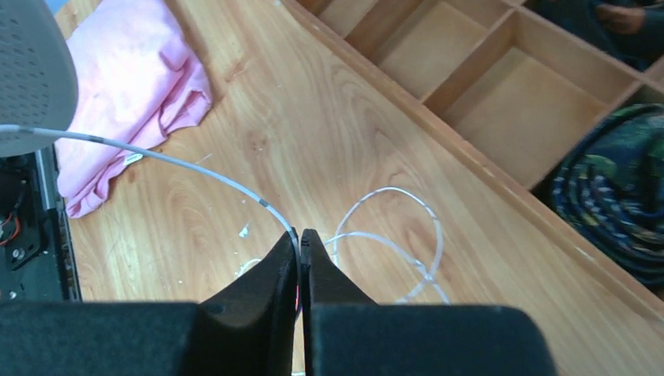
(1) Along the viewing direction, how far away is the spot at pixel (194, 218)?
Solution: 38.0 centimeters.
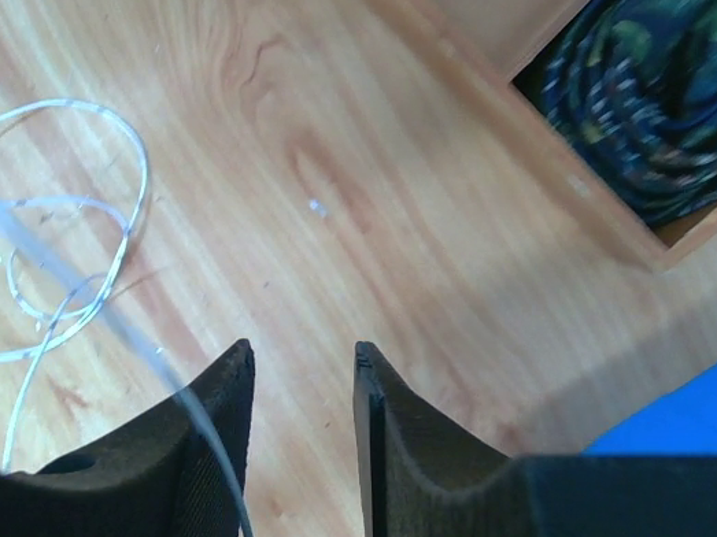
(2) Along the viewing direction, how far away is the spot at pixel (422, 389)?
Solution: 26.8 centimeters.
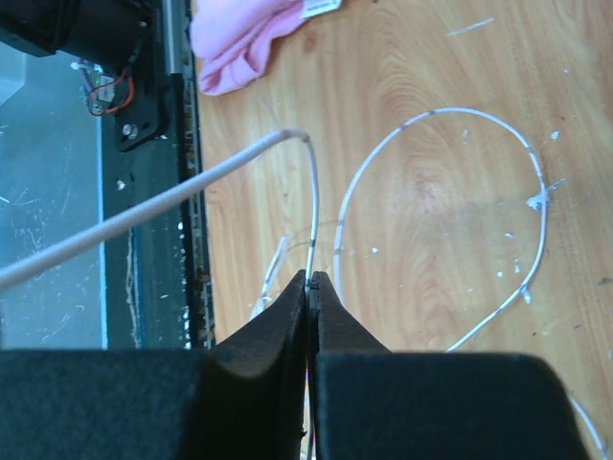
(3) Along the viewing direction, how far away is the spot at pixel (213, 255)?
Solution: 31.2 centimeters.
